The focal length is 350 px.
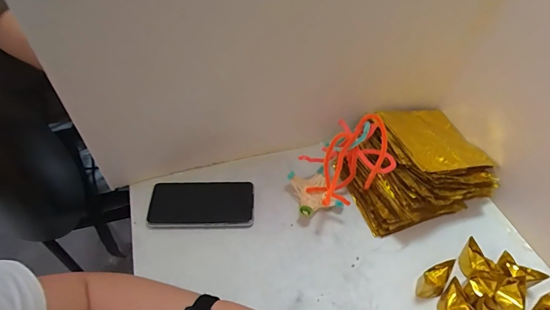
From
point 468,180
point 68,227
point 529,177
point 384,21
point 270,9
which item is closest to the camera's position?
point 270,9

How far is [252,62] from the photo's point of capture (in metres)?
0.380

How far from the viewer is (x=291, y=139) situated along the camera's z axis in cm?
60.0

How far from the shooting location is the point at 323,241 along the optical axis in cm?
53.2

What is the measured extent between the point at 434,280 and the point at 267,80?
1.121ft

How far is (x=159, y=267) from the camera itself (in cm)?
50.5

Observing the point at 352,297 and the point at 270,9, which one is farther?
the point at 352,297

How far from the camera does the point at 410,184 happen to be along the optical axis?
1.659ft

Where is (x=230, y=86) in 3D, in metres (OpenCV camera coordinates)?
(-0.051, -0.077, 0.400)

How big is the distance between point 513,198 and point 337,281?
36.8 centimetres

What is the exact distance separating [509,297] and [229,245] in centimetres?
37.8

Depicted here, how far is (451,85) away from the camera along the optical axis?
578 mm

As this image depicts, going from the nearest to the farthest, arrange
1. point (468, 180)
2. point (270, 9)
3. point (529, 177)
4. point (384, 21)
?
1. point (270, 9)
2. point (384, 21)
3. point (468, 180)
4. point (529, 177)

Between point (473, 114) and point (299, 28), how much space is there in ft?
1.295

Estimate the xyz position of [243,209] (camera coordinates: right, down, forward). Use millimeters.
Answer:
(-48, 83, 539)

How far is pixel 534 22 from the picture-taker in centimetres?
50.1

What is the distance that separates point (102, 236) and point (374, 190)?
0.738 metres

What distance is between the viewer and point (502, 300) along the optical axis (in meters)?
0.457

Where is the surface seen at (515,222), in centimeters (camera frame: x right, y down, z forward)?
(41.8, 11.8, 61.6)

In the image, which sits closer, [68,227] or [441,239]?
[441,239]

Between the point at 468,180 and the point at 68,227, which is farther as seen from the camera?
the point at 68,227

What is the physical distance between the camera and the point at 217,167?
61.3 cm

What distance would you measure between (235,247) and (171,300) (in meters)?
0.139
